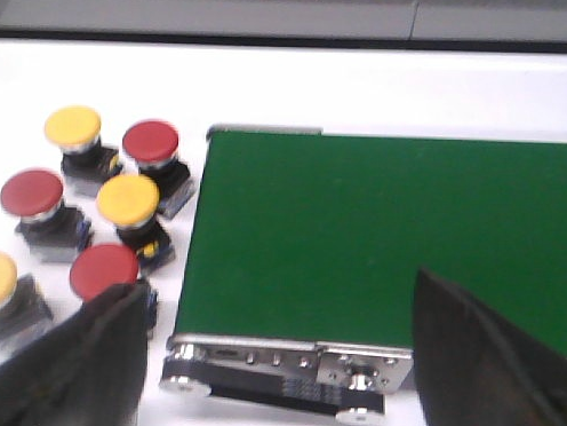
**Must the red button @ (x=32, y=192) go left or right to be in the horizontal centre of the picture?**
right

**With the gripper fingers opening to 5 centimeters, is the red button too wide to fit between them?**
nope

